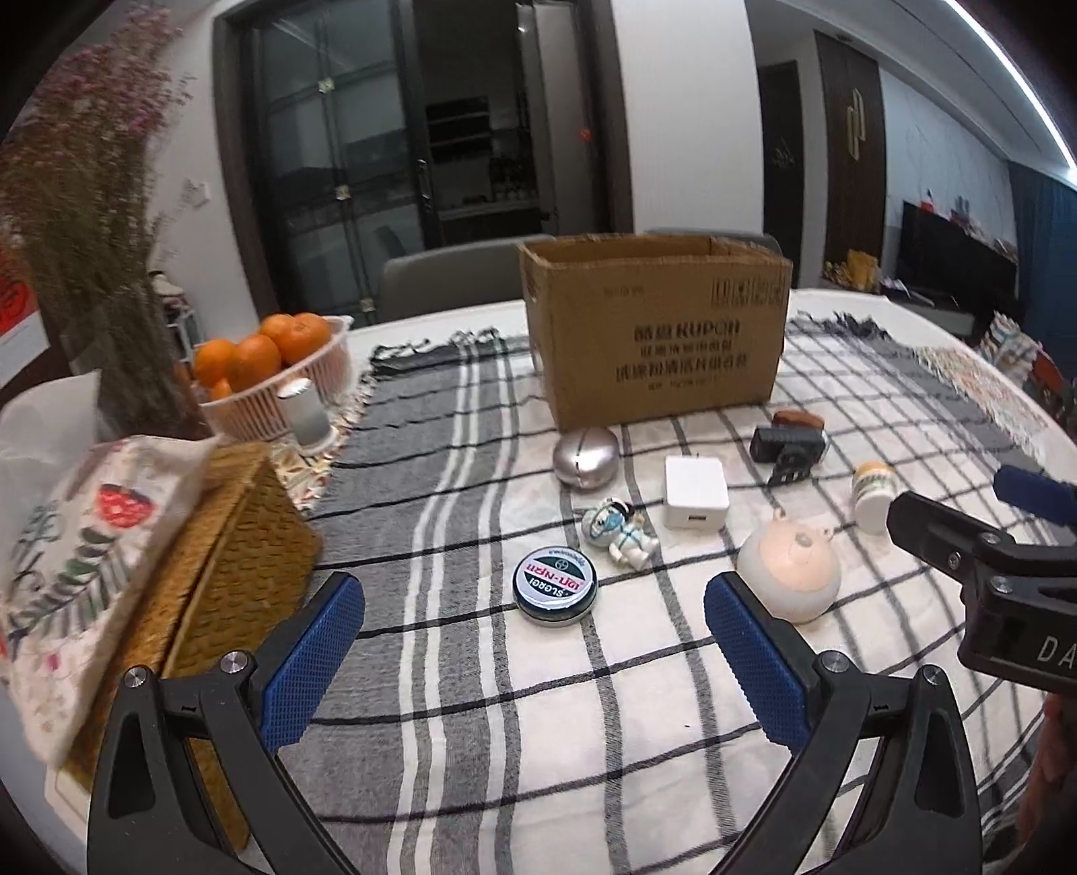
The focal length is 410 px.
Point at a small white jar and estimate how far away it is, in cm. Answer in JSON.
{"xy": [874, 495], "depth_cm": 21.9}
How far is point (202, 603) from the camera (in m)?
0.147
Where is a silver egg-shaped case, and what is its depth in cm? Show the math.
Position in the image: (586, 457)
Edges: (552, 460), (620, 460)
Size in pixels = 620 - 552 = 68 px
Real size: about 5.2 cm
Depth = focal length * real size / size in pixels = 410 * 5.2 / 68 = 31.4 cm
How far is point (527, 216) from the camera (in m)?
2.982
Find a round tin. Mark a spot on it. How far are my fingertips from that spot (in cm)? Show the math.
Where the fingertips would meet: at (533, 565), depth: about 13.1 cm
Round tin: at (554, 584), depth: about 22.6 cm
Forward = object depth - fingertip depth = 22.6 - 13.1 = 9.5 cm
Right of the fingertips: about 1.2 cm
Down from the fingertips: about 3.7 cm
Distance = sqrt(forward^2 + right^2 + down^2) = sqrt(9.5^2 + 1.2^2 + 3.7^2) = 10.3 cm
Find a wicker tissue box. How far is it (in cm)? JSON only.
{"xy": [223, 573], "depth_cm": 16.9}
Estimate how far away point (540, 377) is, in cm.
43.1
